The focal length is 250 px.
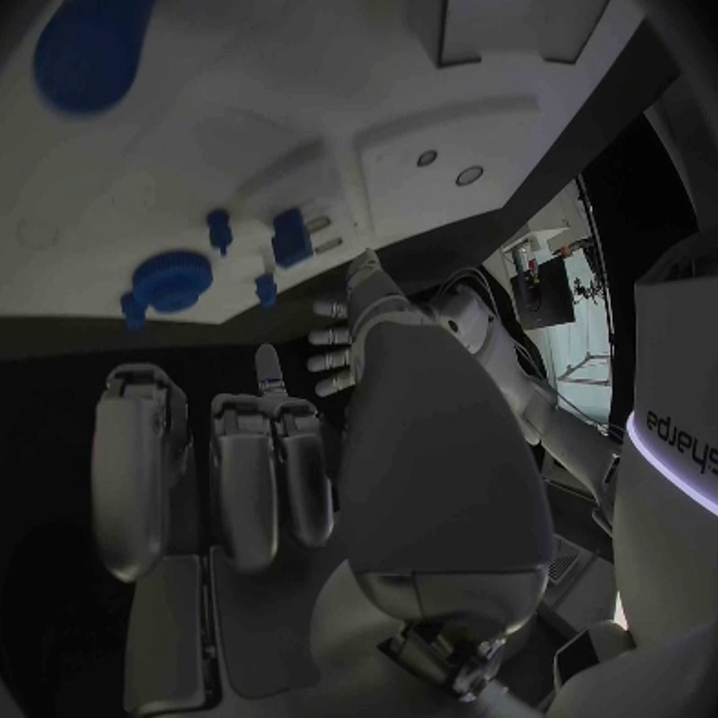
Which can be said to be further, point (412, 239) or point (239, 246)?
point (412, 239)

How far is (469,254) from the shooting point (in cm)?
41.5

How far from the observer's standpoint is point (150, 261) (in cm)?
11.9

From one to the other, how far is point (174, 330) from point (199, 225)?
18.9 centimetres

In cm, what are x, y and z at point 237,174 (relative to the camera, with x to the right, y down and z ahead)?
(-5.9, -7.6, 10.1)

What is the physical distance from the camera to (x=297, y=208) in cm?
14.0

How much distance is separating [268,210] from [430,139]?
0.329 feet

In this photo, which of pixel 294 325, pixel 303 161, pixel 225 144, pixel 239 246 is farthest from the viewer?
pixel 294 325

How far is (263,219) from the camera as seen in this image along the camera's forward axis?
135mm

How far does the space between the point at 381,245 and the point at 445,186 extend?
0.102 meters

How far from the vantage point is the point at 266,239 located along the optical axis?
171 mm

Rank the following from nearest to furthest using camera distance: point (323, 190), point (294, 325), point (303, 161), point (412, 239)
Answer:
point (303, 161) < point (323, 190) < point (412, 239) < point (294, 325)

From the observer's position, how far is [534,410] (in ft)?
1.485

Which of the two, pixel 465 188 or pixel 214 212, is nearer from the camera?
pixel 214 212

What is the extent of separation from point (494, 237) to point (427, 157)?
12.00 inches

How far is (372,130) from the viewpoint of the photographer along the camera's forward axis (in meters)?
0.107

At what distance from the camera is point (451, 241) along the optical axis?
32.2 cm

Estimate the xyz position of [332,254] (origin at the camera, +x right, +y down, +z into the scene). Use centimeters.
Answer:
(-2.5, -8.5, 23.7)

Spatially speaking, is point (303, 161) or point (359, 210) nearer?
point (303, 161)

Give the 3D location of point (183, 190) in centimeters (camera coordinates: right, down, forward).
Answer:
(-8.4, -6.8, 8.9)

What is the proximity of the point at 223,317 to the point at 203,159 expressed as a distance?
0.234m

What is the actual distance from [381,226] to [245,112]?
0.500 ft

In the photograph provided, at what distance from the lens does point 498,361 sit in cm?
41.6
